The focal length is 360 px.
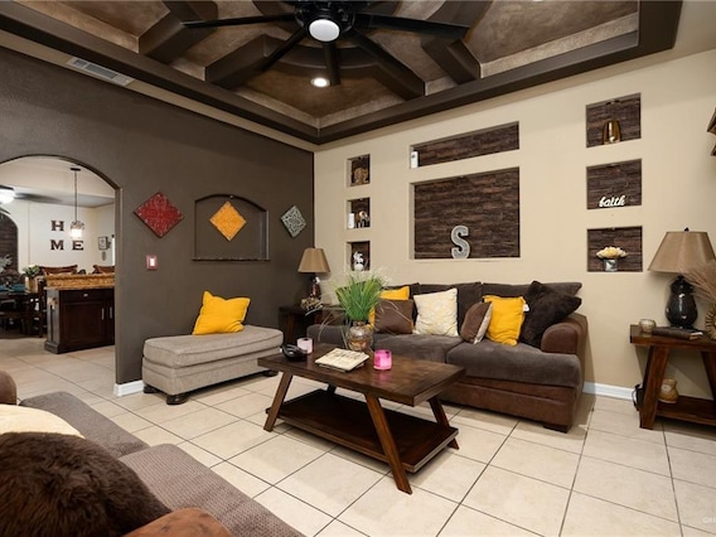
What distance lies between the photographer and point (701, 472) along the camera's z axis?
202 cm

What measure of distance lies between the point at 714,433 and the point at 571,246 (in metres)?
1.72

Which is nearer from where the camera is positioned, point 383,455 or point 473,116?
point 383,455

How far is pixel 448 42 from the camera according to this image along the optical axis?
3.17 meters

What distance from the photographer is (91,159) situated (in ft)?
11.0

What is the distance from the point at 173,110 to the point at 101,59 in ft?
2.69

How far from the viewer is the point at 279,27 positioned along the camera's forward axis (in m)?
3.24

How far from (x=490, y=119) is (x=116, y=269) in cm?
409

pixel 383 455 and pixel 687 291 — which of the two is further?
pixel 687 291

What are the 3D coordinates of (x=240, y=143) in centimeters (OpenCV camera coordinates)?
(-144, -155, 455)

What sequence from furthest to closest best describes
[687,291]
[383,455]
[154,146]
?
[154,146] → [687,291] → [383,455]

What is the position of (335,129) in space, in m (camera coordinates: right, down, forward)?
(-0.29, -1.87, 4.90)

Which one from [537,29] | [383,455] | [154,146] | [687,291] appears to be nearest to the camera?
[383,455]

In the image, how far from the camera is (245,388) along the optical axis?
364cm

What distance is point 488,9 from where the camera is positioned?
9.66 feet

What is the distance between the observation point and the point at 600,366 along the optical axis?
326 cm

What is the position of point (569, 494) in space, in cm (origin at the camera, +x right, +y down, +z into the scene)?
(111, 119, 187)

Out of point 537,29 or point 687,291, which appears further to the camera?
point 537,29

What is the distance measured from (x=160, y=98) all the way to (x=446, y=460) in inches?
165

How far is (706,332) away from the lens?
8.30 ft

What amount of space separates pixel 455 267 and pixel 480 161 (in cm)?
120

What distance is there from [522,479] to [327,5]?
128 inches

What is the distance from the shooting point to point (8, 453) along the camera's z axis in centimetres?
64
